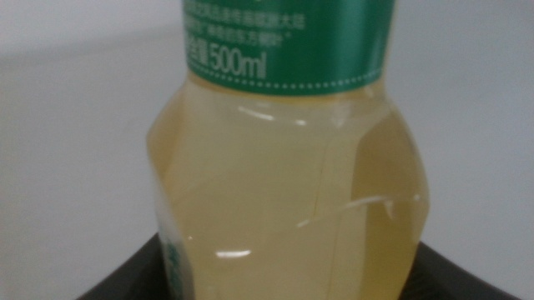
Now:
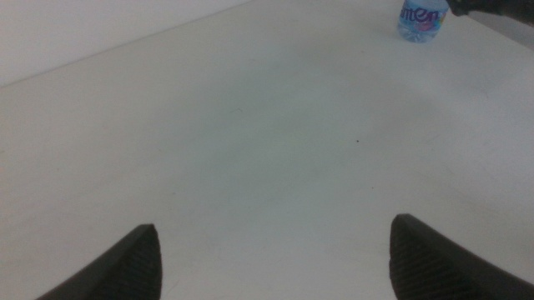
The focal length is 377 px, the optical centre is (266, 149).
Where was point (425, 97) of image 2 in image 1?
out of view
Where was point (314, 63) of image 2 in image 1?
[518, 90]
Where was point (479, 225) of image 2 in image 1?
out of view
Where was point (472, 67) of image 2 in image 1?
out of view
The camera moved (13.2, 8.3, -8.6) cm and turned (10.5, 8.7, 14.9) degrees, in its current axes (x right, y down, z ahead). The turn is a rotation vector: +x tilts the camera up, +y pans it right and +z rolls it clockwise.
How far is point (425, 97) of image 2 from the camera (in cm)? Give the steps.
In image 1: out of view, so can't triangulate
Depth ≈ 51.8 cm
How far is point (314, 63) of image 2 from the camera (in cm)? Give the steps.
In image 1: (518, 90)
Lens distortion: small
Without the rotation = (518, 90) rotated by (-10.5, -8.7, -14.9) degrees = (426, 111)
Parallax in x = 426 - 314 = 112 px
Pixels from centre = 426 - 266 = 160 px
Depth = (focal length × move right - pixels from centre × move ahead) / parallax = (377 × 13.2 - 160 × (-8.6)) / 112 = (4976.4 - (-1376)) / 112 = 6352.4 / 112 = 56.7 cm
